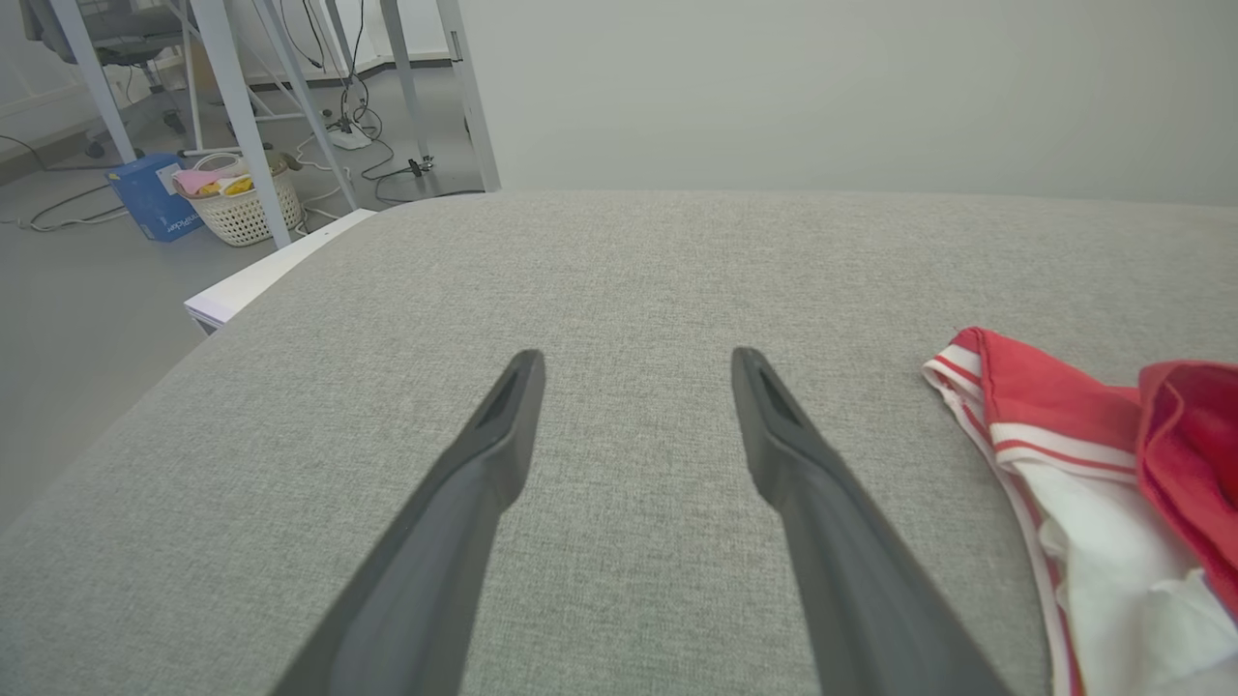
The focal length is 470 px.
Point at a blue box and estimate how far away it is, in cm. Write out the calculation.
Pixel: (149, 192)
Edge pixels: (139, 158), (174, 239)
Size in the image = √((174 - 139)² + (239 - 158)²) = 88 px
Real size ≈ 22.6 cm
Distance = focal length · real size / size in the image = 470 · 22.6 / 88 = 120.7 cm
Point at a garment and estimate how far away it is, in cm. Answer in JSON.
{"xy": [1064, 435], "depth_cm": 16.5}
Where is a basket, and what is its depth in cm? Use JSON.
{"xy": [237, 188], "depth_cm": 115.1}
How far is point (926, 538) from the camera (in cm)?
16.2
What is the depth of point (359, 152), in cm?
176.7
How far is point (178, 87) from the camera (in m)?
1.983
